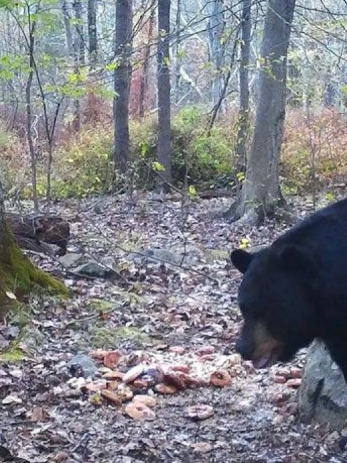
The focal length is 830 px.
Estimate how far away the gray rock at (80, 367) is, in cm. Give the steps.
Opposite edges: (67, 365), (96, 365)
True size ≈ 27.8 cm
Size in the image = 96 - 67 = 29 px
Depth = focal length * true size / size in the image = 830 * 27.8 / 29 = 795.7 cm
